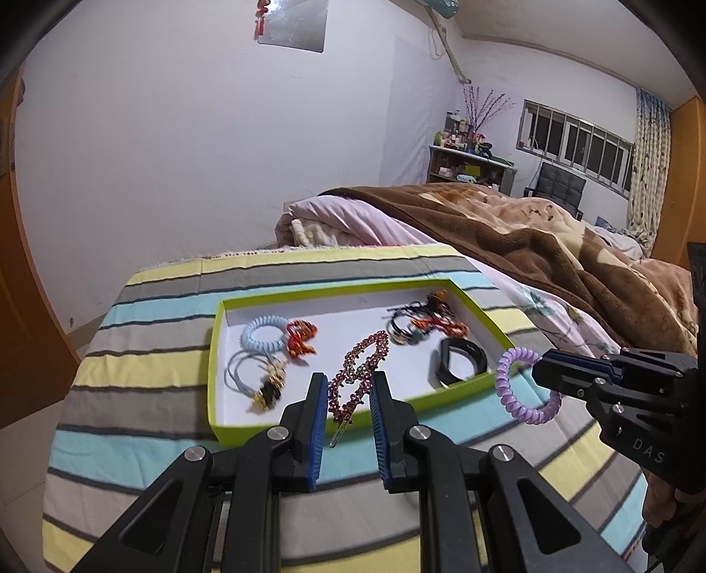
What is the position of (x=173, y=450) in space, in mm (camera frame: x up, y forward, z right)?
(-123, 149, -139)

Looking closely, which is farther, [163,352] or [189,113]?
[189,113]

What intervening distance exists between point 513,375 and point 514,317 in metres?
0.11

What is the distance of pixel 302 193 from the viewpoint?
58.02 inches

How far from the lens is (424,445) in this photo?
0.07 meters

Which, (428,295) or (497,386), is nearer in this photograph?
(497,386)

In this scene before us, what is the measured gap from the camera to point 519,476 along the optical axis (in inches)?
1.78

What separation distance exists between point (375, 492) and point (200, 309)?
0.899ft

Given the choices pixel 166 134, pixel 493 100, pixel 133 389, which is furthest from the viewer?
pixel 493 100

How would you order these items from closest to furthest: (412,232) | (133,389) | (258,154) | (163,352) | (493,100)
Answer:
(133,389)
(163,352)
(412,232)
(258,154)
(493,100)

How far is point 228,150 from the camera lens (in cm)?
104.9

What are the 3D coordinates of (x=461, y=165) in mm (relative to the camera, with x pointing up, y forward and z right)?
(1158, 2277, 1014)

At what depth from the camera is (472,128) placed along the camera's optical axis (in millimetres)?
2182

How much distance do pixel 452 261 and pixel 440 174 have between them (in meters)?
2.14

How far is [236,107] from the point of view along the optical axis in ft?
3.17

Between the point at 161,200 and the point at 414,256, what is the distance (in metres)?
1.07

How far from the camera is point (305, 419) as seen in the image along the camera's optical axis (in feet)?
0.26

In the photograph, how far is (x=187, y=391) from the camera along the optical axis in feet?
0.66

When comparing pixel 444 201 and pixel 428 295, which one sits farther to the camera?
pixel 444 201

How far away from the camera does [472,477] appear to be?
56mm

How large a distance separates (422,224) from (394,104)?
151.0 cm

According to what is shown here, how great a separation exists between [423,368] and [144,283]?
1.333ft

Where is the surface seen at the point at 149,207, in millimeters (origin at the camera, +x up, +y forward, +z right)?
(354, 891, -854)
